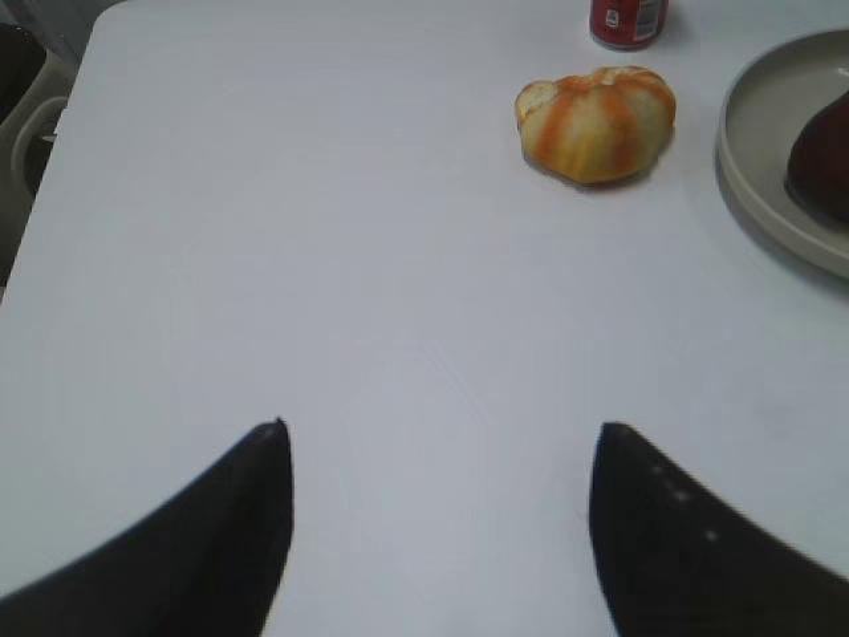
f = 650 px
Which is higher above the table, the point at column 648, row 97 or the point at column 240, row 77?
The point at column 648, row 97

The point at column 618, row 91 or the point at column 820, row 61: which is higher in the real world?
The point at column 618, row 91

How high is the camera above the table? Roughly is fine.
0.32 m

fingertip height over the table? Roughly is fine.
0.20 m

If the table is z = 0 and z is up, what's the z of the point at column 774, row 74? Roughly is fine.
0.02 m

